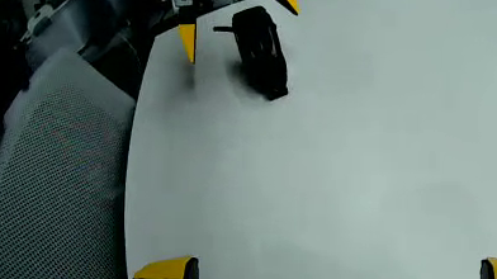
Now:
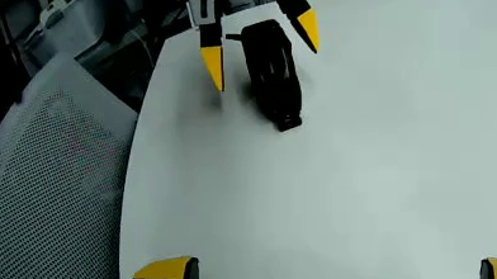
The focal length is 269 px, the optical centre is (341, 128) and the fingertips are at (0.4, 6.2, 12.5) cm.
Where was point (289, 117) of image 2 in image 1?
[277, 89]
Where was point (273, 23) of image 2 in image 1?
[259, 9]
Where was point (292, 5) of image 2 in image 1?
out of view
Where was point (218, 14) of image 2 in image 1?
[197, 0]
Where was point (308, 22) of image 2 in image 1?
out of view
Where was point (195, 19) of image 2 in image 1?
[177, 2]
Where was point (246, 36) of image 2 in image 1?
[236, 22]
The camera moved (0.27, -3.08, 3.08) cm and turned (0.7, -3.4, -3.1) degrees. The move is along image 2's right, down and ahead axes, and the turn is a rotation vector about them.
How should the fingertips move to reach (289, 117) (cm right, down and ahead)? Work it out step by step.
In image 1: (277, 89)
Lens distortion: small
Without the rotation = (277, 89) rotated by (-0.7, 3.4, 3.1) degrees = (296, 90)
Disparity in y = 90 - 117 = -27 px
Pixels from centre = 90 - 128 = -38 px
Depth = (focal length * move down - pixels from centre * move ahead) / disparity = (269 * (-3.08) - (-38) * 3.08) / (-27) = (-828.52 - (-117.04)) / (-27) = -711.48 / (-27) = 26.4 cm
Right of the camera = (x - centre x) * depth / focal length = (289 - 341) * 26.4 / 269 = -5.1 cm
Down from the camera = (y - centre y) * depth / focal length = (117 - 128) * 26.4 / 269 = -1.1 cm
From the fingertips = (right, down, depth) - fingertips = (-5.1, -1.1, 26.4) - (0.4, 6.2, 12.5) = (-5.5, -7.3, 13.9) cm
Between the fingers? no
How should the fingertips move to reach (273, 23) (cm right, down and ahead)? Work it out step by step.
In image 1: (259, 9)
Lens distortion: too large to triangulate
Estimated depth ~ 26.3 cm
Right of the camera ~ -7.2 cm
Down from the camera ~ -11.1 cm
From the fingertips = (right, down, depth) - fingertips = (-7.2, -11.1, 26.3) - (0.4, 6.2, 12.5) = (-7.6, -17.3, 13.8) cm
Between the fingers? no
